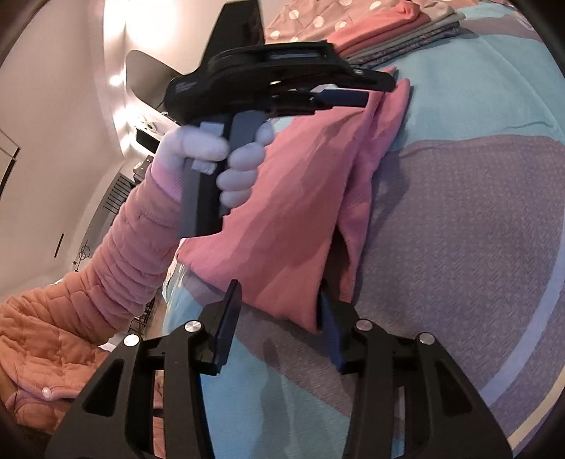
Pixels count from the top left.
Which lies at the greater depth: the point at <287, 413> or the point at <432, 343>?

point at <287, 413>

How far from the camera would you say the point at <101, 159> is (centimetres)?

319.0

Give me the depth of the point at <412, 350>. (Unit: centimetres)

6.3

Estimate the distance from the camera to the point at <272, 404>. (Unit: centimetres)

10.5

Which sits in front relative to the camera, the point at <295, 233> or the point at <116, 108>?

point at <295, 233>

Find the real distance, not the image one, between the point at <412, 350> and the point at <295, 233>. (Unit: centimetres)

11.4

